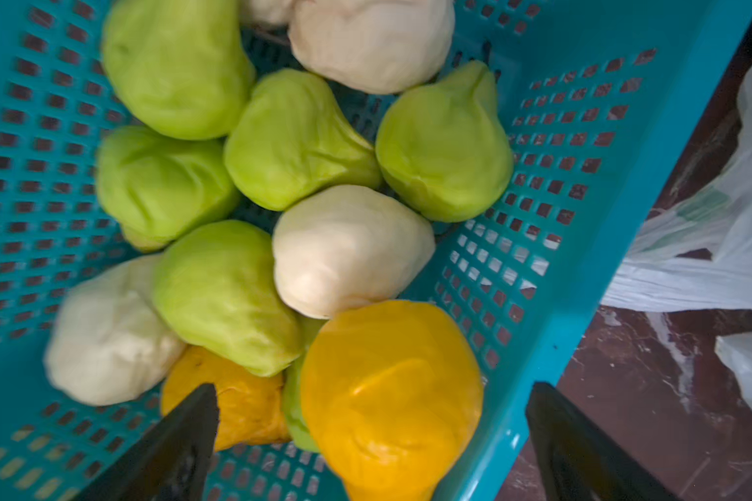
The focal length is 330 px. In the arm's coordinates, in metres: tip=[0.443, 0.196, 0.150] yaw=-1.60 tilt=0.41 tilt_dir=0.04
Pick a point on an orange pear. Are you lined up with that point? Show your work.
Orange pear: at (388, 381)
Where the gripper would land: (375, 378)
Offset right in the picture ≈ 0.004 m
Offset up in the picture ≈ -0.001 m
Picture right, in the arm's axes = (cos(yaw), sin(yaw)) = (cos(-1.60), sin(-1.60)) = (-0.029, -1.000)
Picture up, in the arm's axes = (-sin(yaw), cos(yaw)) = (1.000, -0.029)
Move = offset right × picture right + offset up × picture up = 0.004 × (-0.029, -1.000) + (-0.001) × (1.000, -0.029) = (-0.001, -0.004) m
Goal = tip + move = (0.443, 0.196) + (-0.001, -0.004) = (0.442, 0.192) m
Length of the move = √((-0.001)² + (-0.004)²) = 0.004 m
Lined up (within 0.02 m)? 0.004 < 0.02, so yes
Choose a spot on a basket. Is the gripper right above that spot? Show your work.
Basket: at (649, 177)
Where the gripper would land: (375, 378)
Offset right in the picture ≈ 0.091 m
Offset up in the picture ≈ 0.061 m
Picture right, in the arm's axes = (cos(yaw), sin(yaw)) = (cos(-1.60), sin(-1.60)) = (-0.029, -1.000)
Picture up, in the arm's axes = (-sin(yaw), cos(yaw)) = (1.000, -0.029)
Move = offset right × picture right + offset up × picture up = 0.091 × (-0.029, -1.000) + 0.061 × (1.000, -0.029) = (0.058, -0.093) m
Goal = tip + move = (0.443, 0.196) + (0.058, -0.093) = (0.501, 0.103) m
Length of the move = √(0.058² + (-0.093)²) = 0.110 m
Lined up (within 0.02 m)? 0.110 ≥ 0.02, so no
